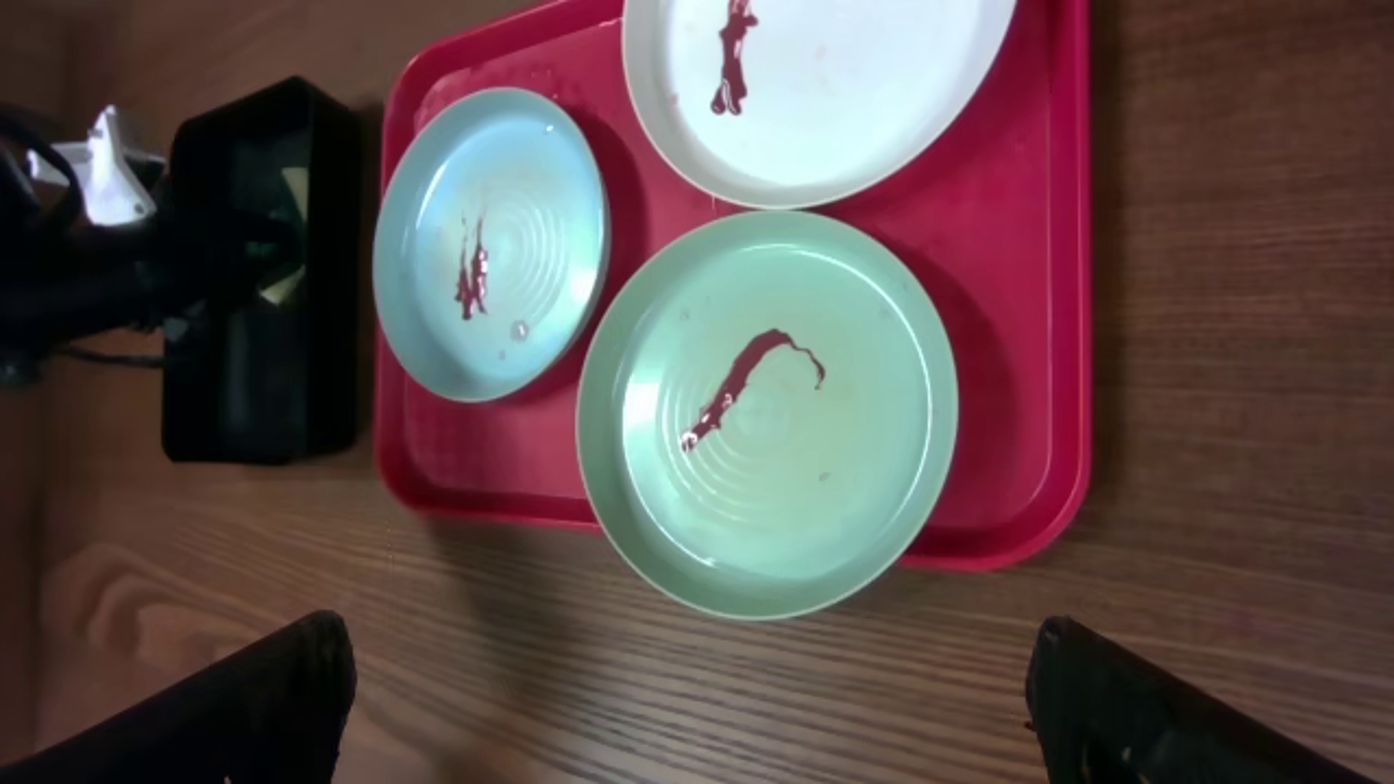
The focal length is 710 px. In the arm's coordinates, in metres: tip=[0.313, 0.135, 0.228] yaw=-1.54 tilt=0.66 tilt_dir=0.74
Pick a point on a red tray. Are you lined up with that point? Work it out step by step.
Red tray: pixel (981, 214)
Where the gripper would land if lowered vertically: (932, 505)
Error right in the image ~ 0.018 m
Error up in the image ~ 0.123 m
Image right, in the arm's axes = (cos(yaw), sin(yaw)) = (cos(-1.54), sin(-1.54)) = (0.031, -1.000)
Image up, in the arm's axes = (-sin(yaw), cos(yaw)) = (1.000, 0.031)
Move = error right * image right + error up * image up = 0.018 * (0.031, -1.000) + 0.123 * (1.000, 0.031) = (0.124, -0.014) m
Target = tip + move = (0.313, 0.135) + (0.124, -0.014) = (0.437, 0.121) m
Distance to move = sqrt(0.124**2 + (-0.014)**2) = 0.125 m
Lined up (within 0.02 m)? 0.125 >= 0.02, so no
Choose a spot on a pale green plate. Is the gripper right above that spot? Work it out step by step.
Pale green plate: pixel (763, 519)
Where the gripper would land if lowered vertically: (932, 505)
Error right in the image ~ -0.078 m
Error up in the image ~ -0.012 m
Image right, in the arm's axes = (cos(yaw), sin(yaw)) = (cos(-1.54), sin(-1.54)) = (0.031, -1.000)
Image up, in the arm's axes = (-sin(yaw), cos(yaw)) = (1.000, 0.031)
Move = error right * image right + error up * image up = -0.078 * (0.031, -1.000) + (-0.012) * (1.000, 0.031) = (-0.014, 0.078) m
Target = tip + move = (0.313, 0.135) + (-0.014, 0.078) = (0.299, 0.213) m
Distance to move = sqrt((-0.014)**2 + 0.078**2) = 0.079 m
Lined up (within 0.02 m)? 0.079 >= 0.02, so no
